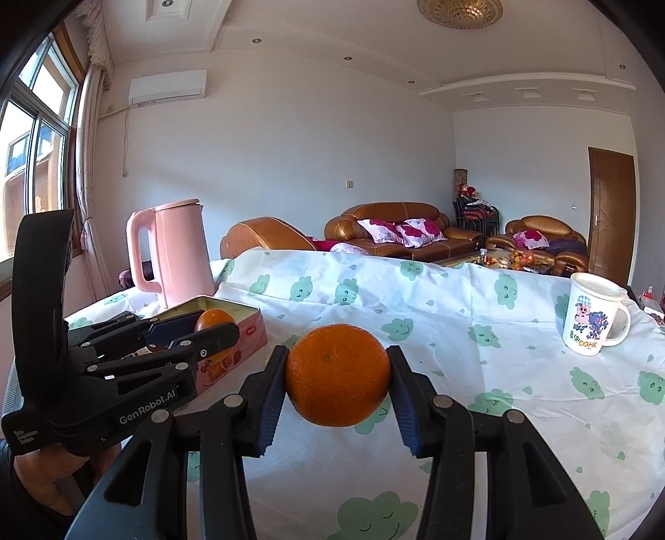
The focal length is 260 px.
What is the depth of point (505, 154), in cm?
315.6
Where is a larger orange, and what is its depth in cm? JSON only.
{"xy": [338, 370], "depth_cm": 9.3}
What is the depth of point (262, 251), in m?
0.571
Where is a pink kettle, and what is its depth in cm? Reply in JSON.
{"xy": [176, 235], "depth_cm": 42.3}
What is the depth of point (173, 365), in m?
0.103
